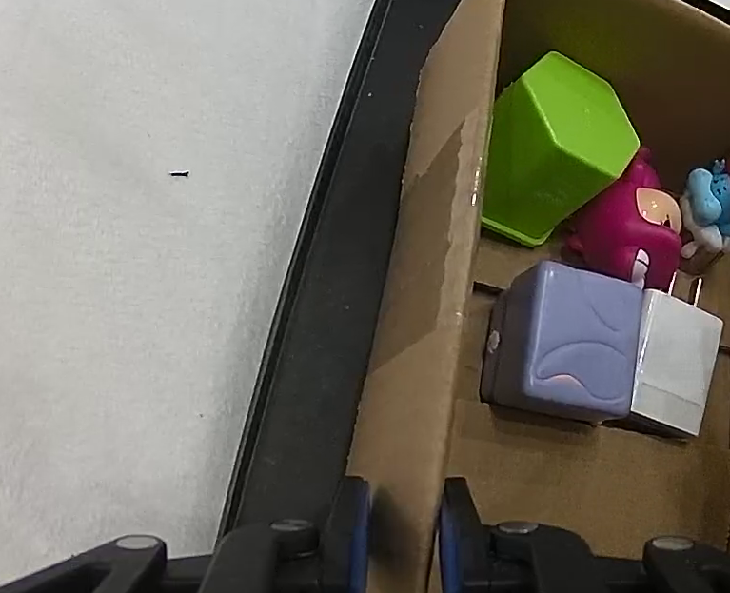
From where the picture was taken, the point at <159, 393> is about 23 centimetres away.
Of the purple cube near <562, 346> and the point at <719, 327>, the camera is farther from the point at <719, 327>.
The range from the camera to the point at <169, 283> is 24 centimetres.
